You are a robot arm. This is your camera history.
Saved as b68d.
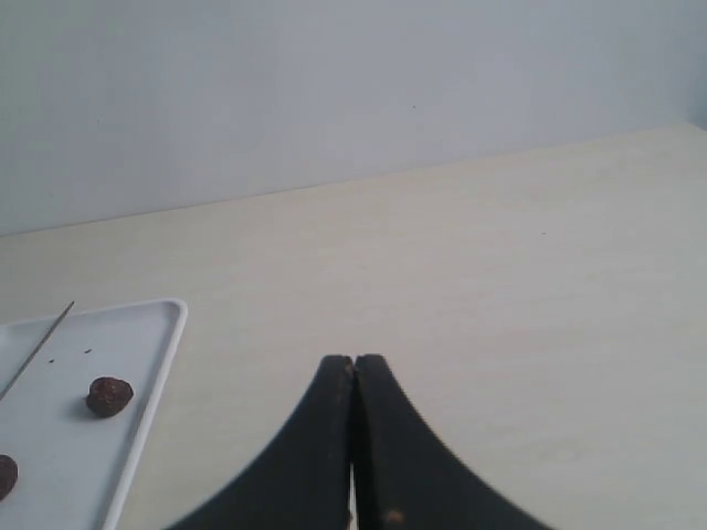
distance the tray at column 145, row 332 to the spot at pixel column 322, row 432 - 0.425 m
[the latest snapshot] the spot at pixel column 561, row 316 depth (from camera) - 0.409 m
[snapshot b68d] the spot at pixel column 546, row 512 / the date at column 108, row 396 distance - 0.290 m
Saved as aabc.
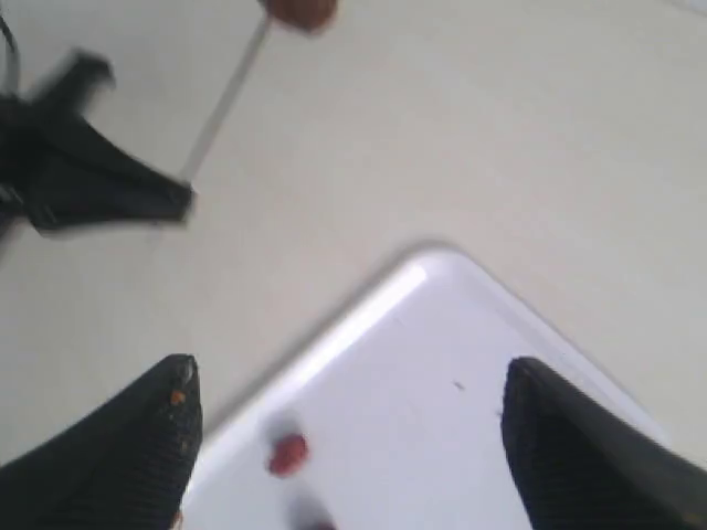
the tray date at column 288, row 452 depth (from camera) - 0.333 m
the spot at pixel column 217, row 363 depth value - 0.398 m
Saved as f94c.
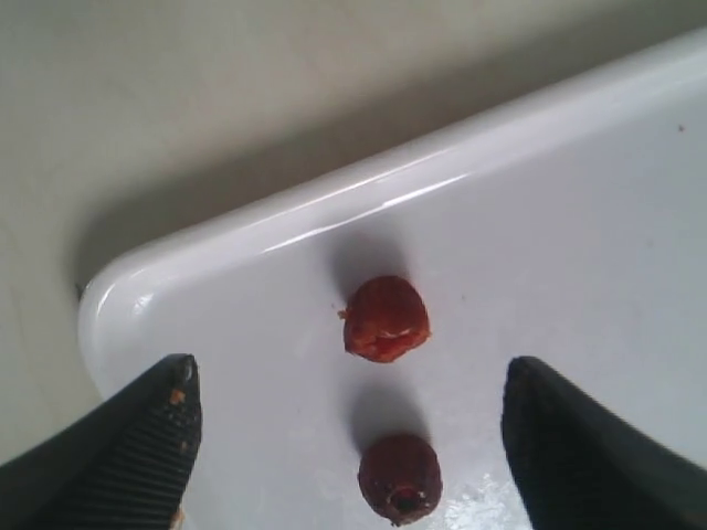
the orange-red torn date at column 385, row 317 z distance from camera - 0.162 m
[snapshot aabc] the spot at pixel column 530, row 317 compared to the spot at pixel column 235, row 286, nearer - the spot at pixel column 530, row 317
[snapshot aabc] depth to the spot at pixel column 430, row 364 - 0.334 m
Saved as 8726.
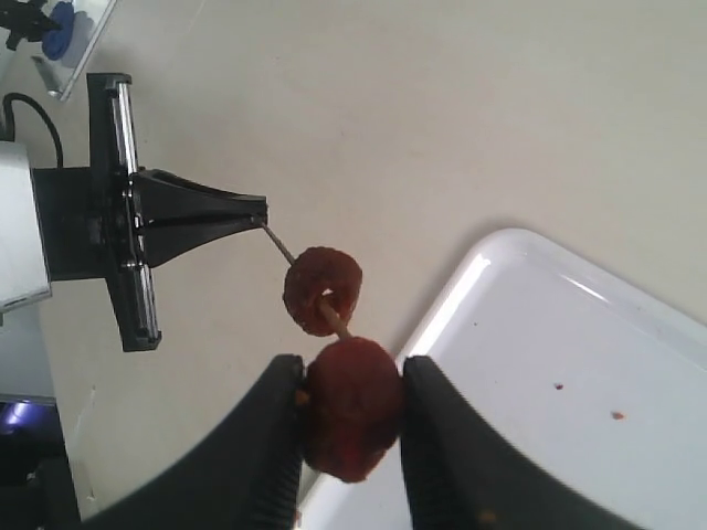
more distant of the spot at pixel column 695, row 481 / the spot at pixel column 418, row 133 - the spot at pixel column 418, row 133
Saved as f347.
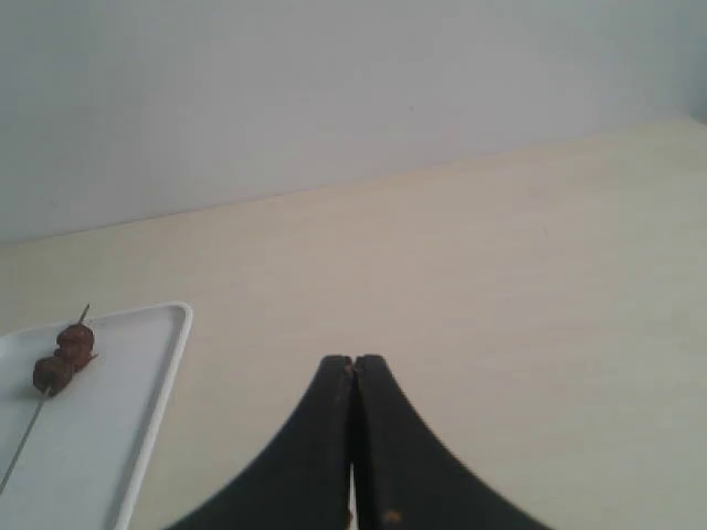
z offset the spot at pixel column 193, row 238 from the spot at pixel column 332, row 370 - 0.525 m
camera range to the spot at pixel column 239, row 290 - 0.516 m
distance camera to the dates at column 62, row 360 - 0.427 m
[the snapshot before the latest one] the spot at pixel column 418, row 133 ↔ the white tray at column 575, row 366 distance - 0.204 m
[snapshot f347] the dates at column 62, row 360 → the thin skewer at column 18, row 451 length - 0.071 m
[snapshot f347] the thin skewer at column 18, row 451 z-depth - 0.380 m
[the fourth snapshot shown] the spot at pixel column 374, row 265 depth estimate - 0.395 m
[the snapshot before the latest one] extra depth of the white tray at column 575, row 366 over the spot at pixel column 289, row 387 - 0.177 m
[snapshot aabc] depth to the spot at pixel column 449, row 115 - 0.410 m
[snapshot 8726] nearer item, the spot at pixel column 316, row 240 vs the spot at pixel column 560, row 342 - the spot at pixel column 560, row 342
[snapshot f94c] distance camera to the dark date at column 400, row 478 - 0.179 m
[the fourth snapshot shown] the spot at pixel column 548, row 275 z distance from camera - 0.301 m
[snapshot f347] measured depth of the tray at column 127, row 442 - 0.371 m
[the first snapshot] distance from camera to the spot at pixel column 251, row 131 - 0.645 m
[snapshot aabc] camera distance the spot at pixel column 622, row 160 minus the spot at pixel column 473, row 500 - 0.046 m
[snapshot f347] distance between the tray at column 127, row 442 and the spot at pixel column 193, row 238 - 0.298 m
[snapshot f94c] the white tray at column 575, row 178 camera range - 0.171 m
